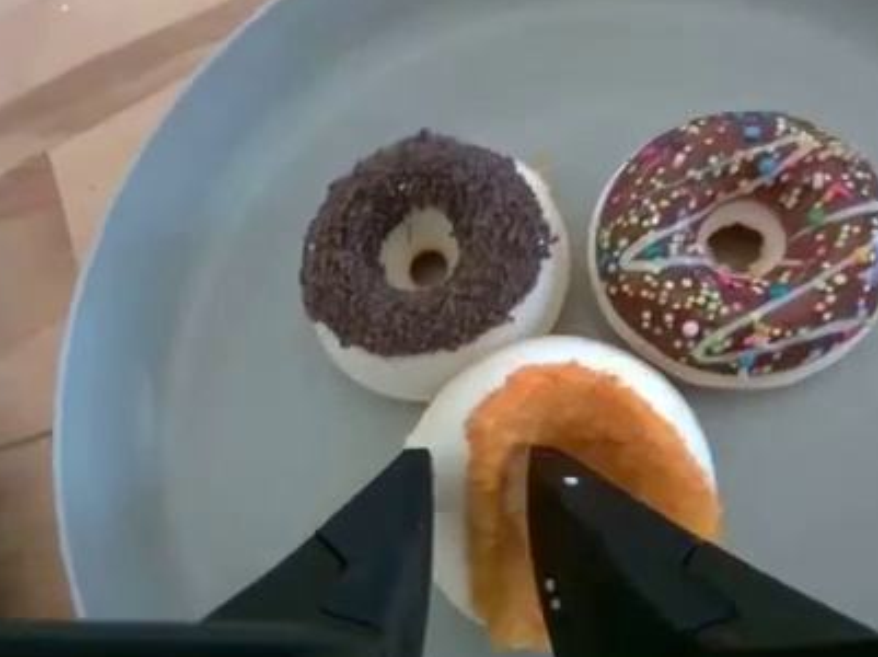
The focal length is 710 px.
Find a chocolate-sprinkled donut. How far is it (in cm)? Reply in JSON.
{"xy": [743, 233], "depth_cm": 12.3}
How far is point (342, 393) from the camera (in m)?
0.144
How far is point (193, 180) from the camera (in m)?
0.150
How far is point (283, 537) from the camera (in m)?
0.139
